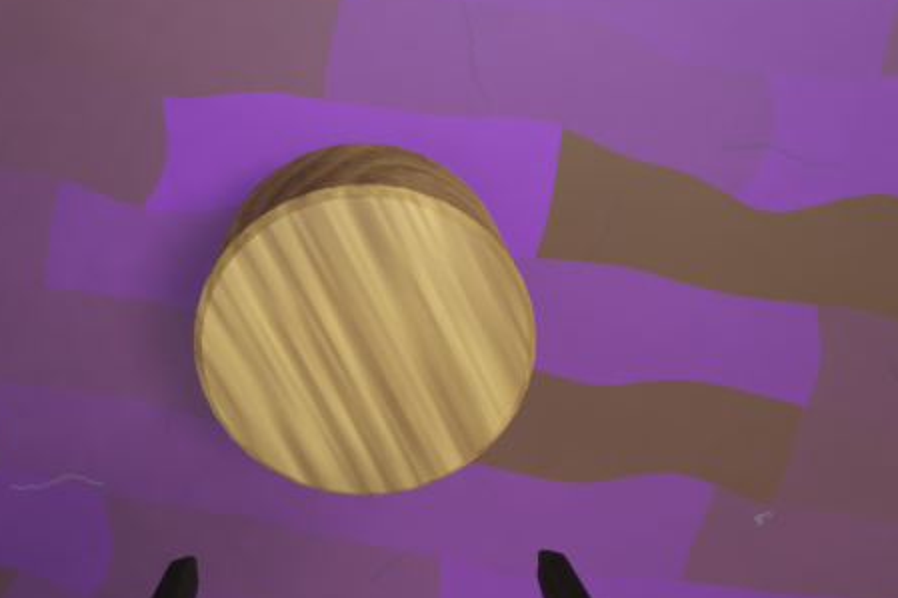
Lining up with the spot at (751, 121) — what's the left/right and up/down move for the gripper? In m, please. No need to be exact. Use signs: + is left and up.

[-0.07, +0.04]

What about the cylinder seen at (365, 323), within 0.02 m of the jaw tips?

nope

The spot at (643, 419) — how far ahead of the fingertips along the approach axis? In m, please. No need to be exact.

0.07

